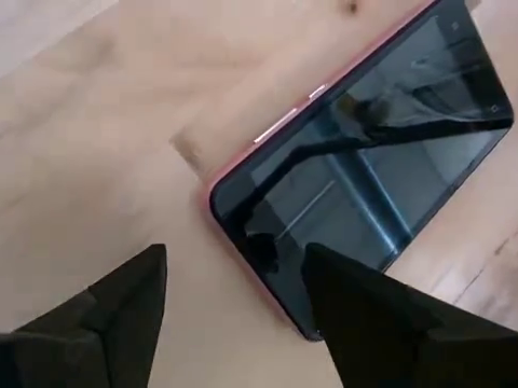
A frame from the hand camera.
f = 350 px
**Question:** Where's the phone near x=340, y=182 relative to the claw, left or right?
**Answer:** right

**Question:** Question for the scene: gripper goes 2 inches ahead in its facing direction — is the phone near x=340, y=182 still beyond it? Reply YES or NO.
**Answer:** NO

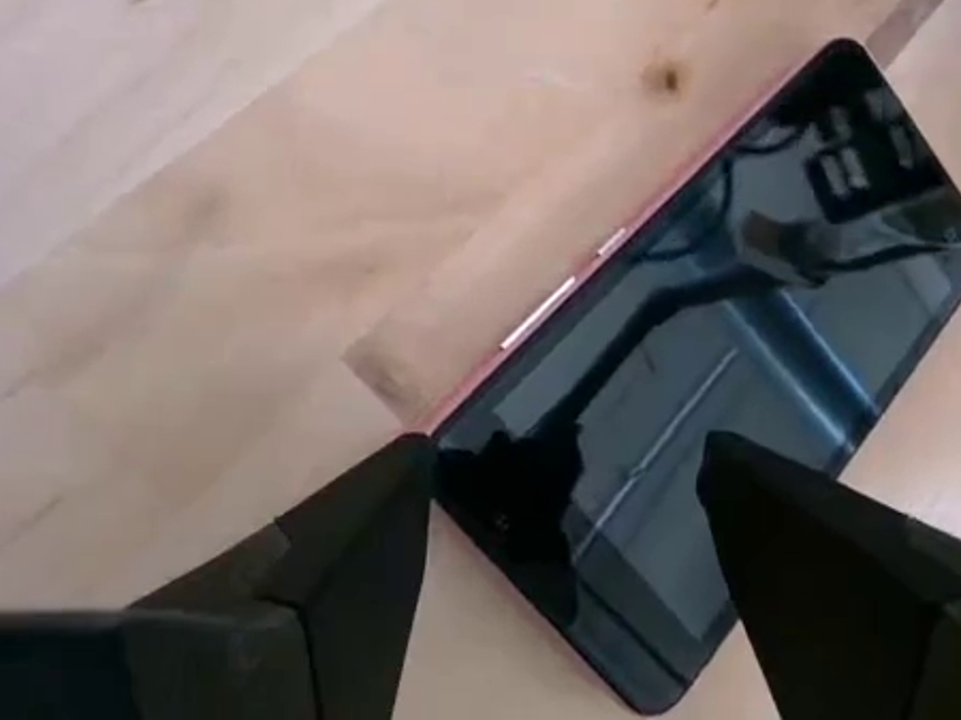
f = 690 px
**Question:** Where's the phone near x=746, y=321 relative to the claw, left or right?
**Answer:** right

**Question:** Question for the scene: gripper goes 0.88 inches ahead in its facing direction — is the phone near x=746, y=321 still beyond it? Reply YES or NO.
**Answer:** YES

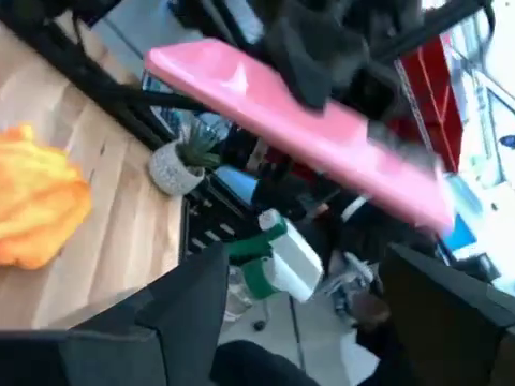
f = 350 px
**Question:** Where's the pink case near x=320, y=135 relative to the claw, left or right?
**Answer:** right

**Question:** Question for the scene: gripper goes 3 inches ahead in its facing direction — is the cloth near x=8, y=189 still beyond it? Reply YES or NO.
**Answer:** YES

